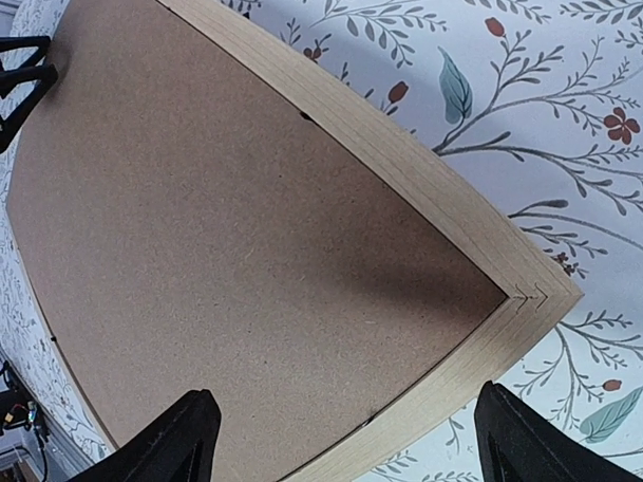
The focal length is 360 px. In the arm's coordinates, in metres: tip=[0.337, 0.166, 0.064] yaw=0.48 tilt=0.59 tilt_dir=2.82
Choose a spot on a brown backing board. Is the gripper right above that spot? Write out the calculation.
Brown backing board: at (207, 243)
Spot straight below the gripper: (387, 361)
Offset right in the picture ≈ -0.087 m
Offset up in the picture ≈ 0.043 m
Picture right, in the arm's axes = (cos(yaw), sin(yaw)) = (cos(0.48), sin(0.48)) = (0.887, 0.462)
Picture up, in the arm's axes = (-sin(yaw), cos(yaw)) = (-0.462, 0.887)
Move = offset right * picture right + offset up * picture up = -0.087 * (0.887, 0.462) + 0.043 * (-0.462, 0.887) = (-0.097, -0.002) m
New position = tip + move = (0.337, 0.166) + (-0.097, -0.002) = (0.240, 0.164) m
Distance to move = sqrt((-0.097)^2 + (-0.002)^2) = 0.097 m
Lined up (within 0.02 m)? 0.097 >= 0.02, so no
